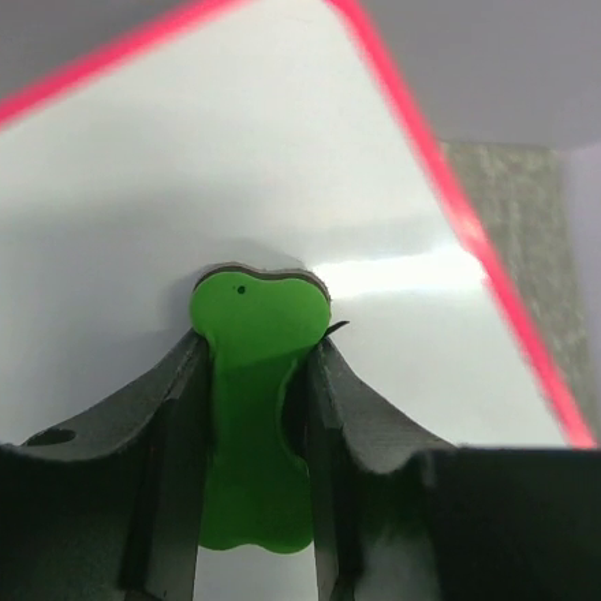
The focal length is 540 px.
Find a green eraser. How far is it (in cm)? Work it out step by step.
Position in the image: (256, 355)
Endpoints: (246, 544), (262, 272)
Apparent size = √((262 − 246)² + (544 − 272)²) = 272 px
Actual size ≈ 7.2 cm
Depth = focal length × actual size / apparent size = 540 × 7.2 / 272 = 14.3 cm
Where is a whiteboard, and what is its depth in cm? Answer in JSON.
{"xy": [122, 205], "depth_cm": 14.2}
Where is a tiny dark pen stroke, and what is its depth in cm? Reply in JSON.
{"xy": [339, 325], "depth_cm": 14.1}
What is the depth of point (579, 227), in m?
0.649
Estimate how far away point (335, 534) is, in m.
0.062
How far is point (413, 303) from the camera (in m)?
0.142
